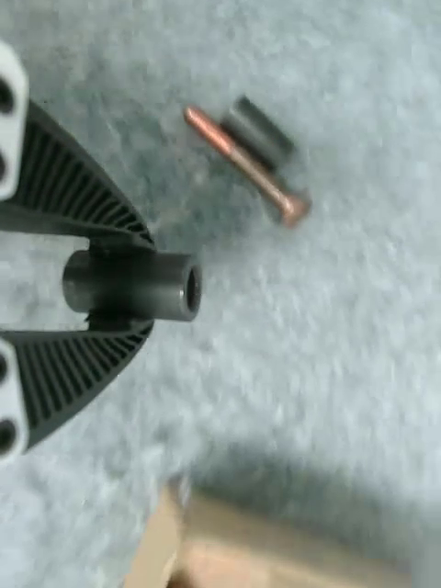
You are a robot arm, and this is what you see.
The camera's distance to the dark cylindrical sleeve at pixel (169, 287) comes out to 11.3 cm.
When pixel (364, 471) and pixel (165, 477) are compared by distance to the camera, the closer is pixel (165, 477).
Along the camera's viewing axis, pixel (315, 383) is 20.7 cm out.
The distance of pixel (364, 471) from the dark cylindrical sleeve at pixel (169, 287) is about 16.0 cm.
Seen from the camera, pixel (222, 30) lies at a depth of 20.6 cm.
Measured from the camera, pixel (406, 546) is 21.6 cm away.
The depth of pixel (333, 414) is 20.9 cm.
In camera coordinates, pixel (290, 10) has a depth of 21.9 cm.
